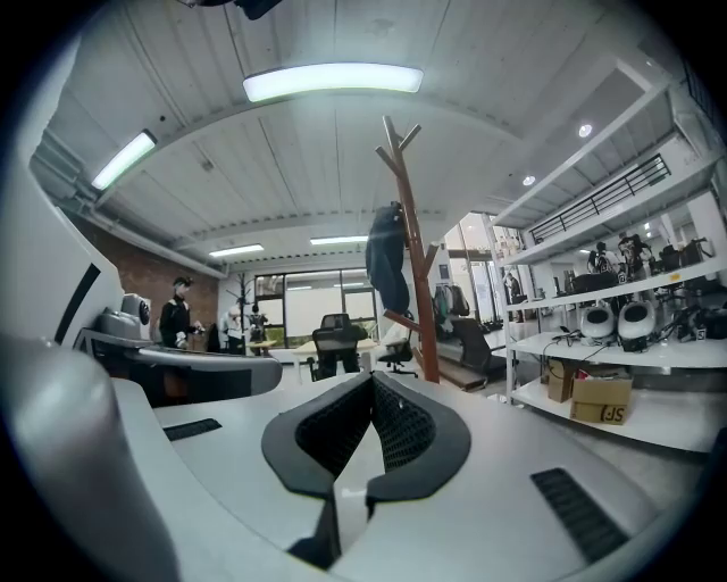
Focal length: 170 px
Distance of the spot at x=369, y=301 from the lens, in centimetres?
452.3 centimetres.
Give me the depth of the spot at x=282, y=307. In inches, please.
164.6 inches.
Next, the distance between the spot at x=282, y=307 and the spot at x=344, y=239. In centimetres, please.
260.9 centimetres.
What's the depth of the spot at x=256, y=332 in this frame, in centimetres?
333.5 centimetres.
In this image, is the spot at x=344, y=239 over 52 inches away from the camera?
Yes.
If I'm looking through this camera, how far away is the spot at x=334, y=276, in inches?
176.8 inches.
